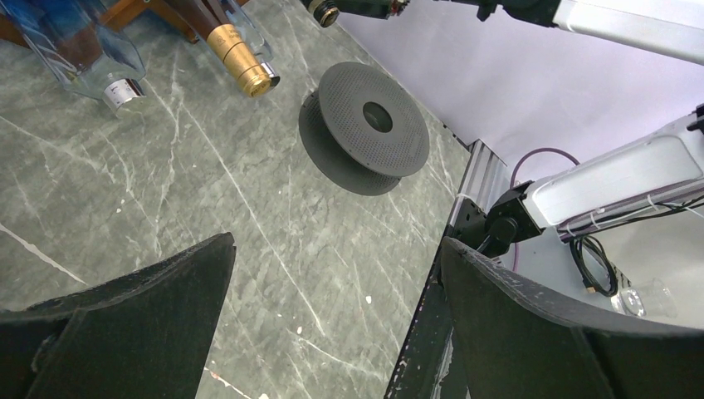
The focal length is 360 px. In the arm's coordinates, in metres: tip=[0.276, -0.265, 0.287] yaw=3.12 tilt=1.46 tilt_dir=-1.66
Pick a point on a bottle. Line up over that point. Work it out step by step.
Bottle: pixel (89, 54)
Spot straight below the gripper: (204, 344)
Offset right in the image ≈ -0.167 m
Offset up in the image ≈ 0.213 m
Image right, in the arm's axes = (cos(yaw), sin(yaw)) = (cos(3.12), sin(3.12)) = (-1.000, 0.022)
Image up, in the arm's axes = (-sin(yaw), cos(yaw)) = (-0.022, -1.000)
Move = offset right × image right + offset up × image up = -0.167 × (-1.000, 0.022) + 0.213 × (-0.022, -1.000) = (0.162, -0.217) m
Goal = tip + move = (0.276, -0.265) + (0.162, -0.217) = (0.438, -0.482) m
Distance to move = √(0.162² + (-0.217)²) = 0.271 m
Lined up before the move (within 0.02 m)? 0.271 ≥ 0.02, so no
